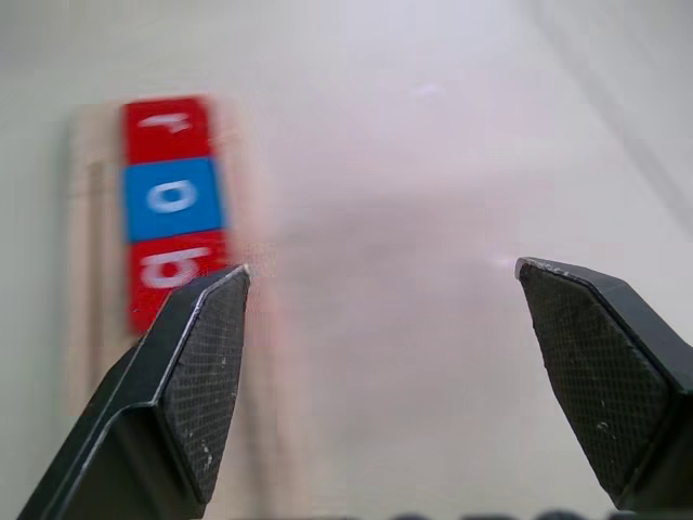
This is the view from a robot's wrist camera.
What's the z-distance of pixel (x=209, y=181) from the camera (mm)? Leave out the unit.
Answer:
161
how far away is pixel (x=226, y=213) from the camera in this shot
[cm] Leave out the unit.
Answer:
16.0
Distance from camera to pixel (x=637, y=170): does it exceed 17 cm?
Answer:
yes
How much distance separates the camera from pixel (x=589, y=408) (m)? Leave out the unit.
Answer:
0.074
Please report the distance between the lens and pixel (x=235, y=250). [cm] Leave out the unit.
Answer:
16.0
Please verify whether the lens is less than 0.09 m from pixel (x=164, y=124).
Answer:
no
